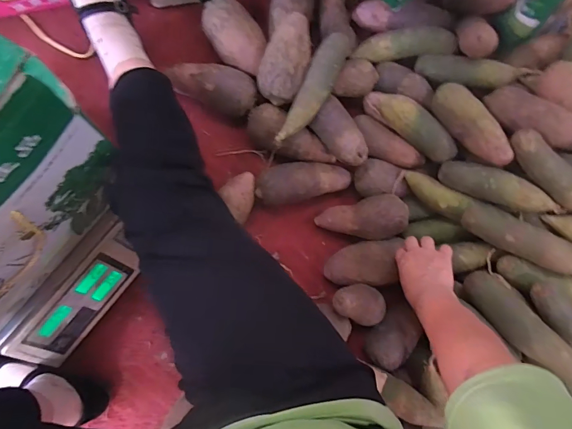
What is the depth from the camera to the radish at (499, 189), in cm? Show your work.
Edges: (440, 166), (560, 210)
Actual size across the line of sight ≈ 22.4 cm
Apparent size = √((560 − 440)² + (210 − 166)²) = 128 px
Focal length ≈ 370 px
Distance from the camera = focal length × actual size / apparent size = 370 × 22.4 / 128 = 64.8 cm
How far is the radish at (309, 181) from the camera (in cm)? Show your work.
Edges: (255, 192), (350, 173)
Actual size across the line of sight ≈ 18.5 cm
Apparent size = √((350 − 255)² + (192 − 173)²) = 97 px
Distance from the camera = focal length × actual size / apparent size = 370 × 18.5 / 97 = 70.6 cm
